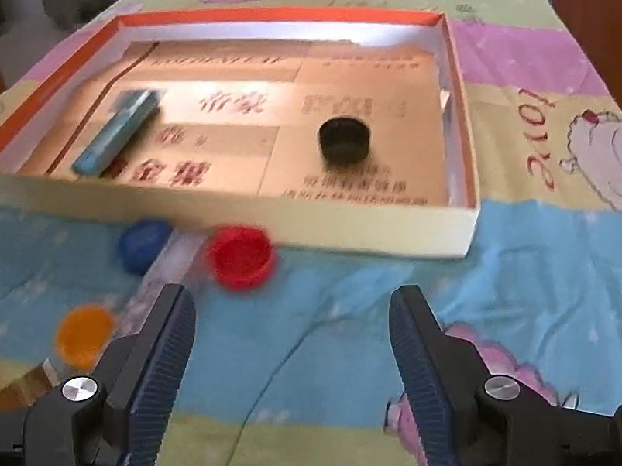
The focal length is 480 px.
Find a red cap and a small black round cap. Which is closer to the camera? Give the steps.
Red cap: pixel (242, 255), depth ~ 22.1 cm
Small black round cap: pixel (345, 135), depth ~ 27.3 cm
Comparison: 22.1 < 27.3
Closer: red cap
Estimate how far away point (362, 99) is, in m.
0.313
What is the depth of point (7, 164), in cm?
28.9
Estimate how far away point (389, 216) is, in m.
0.207
